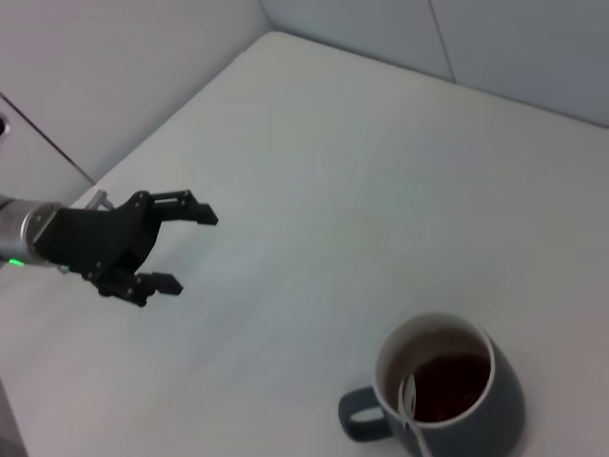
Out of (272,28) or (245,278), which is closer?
(245,278)

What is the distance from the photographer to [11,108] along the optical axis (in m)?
0.785

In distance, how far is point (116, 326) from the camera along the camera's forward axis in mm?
651

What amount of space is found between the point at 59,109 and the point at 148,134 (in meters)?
0.133

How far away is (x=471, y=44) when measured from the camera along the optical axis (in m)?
0.581

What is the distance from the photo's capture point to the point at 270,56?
88.0 centimetres

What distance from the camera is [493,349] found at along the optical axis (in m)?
0.352

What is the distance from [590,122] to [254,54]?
533mm

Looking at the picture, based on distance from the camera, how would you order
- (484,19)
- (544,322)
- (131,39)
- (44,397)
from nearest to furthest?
(544,322) < (484,19) < (44,397) < (131,39)

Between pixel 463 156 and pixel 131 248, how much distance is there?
0.336m

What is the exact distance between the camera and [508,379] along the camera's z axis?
0.365 metres

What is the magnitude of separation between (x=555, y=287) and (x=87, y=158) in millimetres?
685

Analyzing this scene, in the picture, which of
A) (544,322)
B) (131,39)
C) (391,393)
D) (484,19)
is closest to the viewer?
(391,393)

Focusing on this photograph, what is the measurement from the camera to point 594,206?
0.487 meters

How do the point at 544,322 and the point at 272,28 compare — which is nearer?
the point at 544,322

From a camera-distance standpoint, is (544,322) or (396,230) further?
(396,230)

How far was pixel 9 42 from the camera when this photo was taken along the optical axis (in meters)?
0.748

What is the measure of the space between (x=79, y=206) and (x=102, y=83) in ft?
0.596

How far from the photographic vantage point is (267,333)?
55.2 cm

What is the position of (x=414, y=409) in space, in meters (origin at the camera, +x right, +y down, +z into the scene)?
(0.074, 0.129, 0.417)

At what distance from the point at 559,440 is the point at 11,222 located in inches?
17.36

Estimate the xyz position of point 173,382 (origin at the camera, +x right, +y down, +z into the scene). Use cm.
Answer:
(-13.4, 14.9, 56.5)

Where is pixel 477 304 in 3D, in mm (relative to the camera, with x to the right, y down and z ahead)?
(137, 61, 477)
